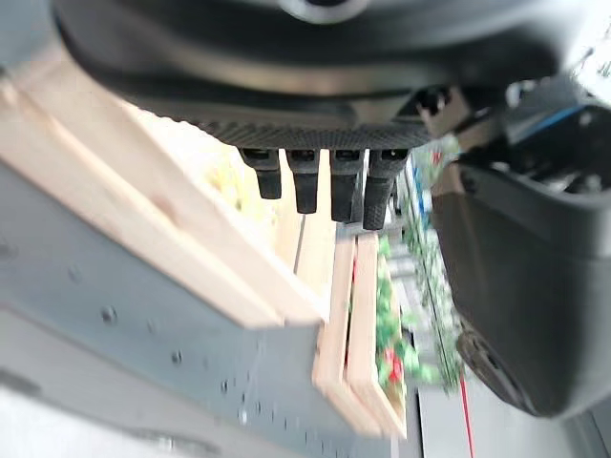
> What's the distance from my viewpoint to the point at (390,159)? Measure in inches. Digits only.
4.6
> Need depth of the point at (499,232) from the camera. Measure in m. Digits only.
0.063
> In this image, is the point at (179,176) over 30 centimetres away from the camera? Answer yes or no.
No
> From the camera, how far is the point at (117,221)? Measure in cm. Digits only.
26.5
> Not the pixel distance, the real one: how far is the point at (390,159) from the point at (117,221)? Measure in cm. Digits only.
26.1
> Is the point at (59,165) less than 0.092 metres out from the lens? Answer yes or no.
No
